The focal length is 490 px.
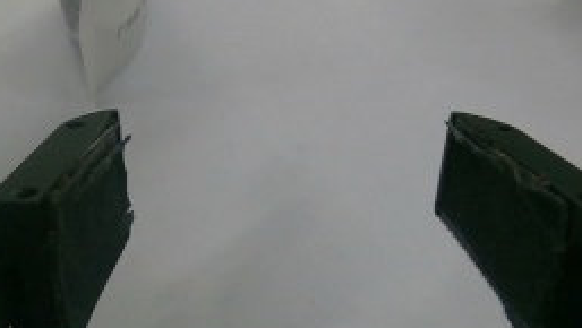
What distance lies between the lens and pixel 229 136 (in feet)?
0.63

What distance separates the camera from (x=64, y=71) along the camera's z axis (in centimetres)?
19.3

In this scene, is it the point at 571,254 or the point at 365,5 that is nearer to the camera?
the point at 571,254

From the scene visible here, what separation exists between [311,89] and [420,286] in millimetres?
93

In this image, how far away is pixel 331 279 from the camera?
165 millimetres

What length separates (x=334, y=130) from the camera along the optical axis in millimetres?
204

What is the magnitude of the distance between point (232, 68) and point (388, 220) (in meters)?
0.09

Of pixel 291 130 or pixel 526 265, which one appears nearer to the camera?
pixel 526 265

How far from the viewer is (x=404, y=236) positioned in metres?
0.18

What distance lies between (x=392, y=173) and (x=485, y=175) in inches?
4.19

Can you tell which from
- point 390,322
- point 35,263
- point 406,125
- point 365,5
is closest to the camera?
point 35,263

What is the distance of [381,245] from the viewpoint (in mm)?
176

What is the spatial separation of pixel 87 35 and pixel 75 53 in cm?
4.1

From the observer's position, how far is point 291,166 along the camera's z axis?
188 mm

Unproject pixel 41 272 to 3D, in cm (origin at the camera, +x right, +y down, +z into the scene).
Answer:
(-3.7, 1.6, 7.0)

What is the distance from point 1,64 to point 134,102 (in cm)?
5.7

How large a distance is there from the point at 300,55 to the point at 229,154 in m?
0.07

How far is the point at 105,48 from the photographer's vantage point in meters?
0.18

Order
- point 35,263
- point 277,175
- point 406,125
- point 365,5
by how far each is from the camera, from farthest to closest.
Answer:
1. point 365,5
2. point 406,125
3. point 277,175
4. point 35,263

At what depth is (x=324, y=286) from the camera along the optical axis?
0.16 m

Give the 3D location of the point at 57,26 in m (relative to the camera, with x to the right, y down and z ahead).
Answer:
(-0.103, -0.061, 0.208)

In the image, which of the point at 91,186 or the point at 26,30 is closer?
the point at 91,186

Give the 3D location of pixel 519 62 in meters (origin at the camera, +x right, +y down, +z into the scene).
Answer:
(0.116, -0.052, 0.258)
